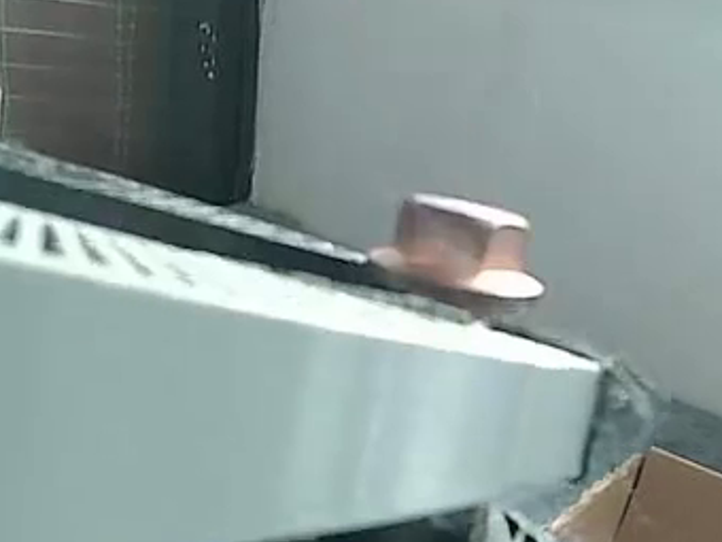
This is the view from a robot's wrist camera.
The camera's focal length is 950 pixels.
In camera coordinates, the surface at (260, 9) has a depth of 76.5 cm.
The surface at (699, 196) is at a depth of 51.0 cm.
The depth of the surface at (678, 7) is 50.5 cm.
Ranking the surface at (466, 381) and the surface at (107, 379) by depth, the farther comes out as the surface at (466, 381).
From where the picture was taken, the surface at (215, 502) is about 7.4 cm away.
